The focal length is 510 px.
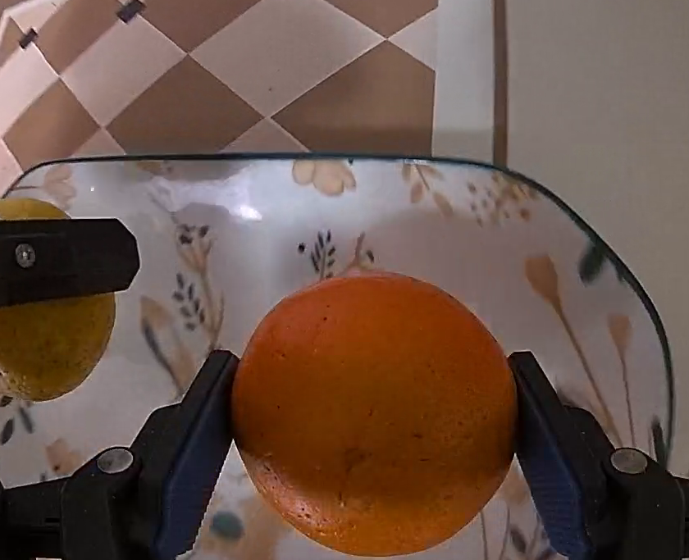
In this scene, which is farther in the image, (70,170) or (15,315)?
(70,170)

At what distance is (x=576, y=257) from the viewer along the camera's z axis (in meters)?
0.122

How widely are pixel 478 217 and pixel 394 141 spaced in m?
0.045

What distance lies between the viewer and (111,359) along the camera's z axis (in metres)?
0.183

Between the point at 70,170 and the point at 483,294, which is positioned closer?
the point at 483,294

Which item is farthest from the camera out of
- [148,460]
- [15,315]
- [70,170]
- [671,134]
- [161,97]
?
[161,97]

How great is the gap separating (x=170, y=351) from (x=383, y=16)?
0.144m

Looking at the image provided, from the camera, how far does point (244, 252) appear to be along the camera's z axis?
0.542 ft

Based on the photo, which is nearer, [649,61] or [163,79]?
[649,61]

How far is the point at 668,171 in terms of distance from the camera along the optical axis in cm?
13.7

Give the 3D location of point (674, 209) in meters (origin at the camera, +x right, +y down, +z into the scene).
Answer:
(0.106, -0.020, 0.137)

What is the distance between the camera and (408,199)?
0.457 ft

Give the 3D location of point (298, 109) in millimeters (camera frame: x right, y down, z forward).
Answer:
(-17, -60, 173)

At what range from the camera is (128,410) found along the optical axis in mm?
180

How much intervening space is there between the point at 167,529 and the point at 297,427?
0.031 metres

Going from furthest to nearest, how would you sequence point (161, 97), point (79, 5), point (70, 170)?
point (79, 5) → point (161, 97) → point (70, 170)

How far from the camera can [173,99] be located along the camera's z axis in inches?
7.45

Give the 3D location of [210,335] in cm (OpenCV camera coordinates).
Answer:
(-4.6, 2.0, 17.0)

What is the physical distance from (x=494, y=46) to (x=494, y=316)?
3.60 inches

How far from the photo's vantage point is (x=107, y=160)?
0.533 feet

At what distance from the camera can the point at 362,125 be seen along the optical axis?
6.55 inches

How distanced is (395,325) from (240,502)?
0.367 ft

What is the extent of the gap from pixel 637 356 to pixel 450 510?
6.7 cm
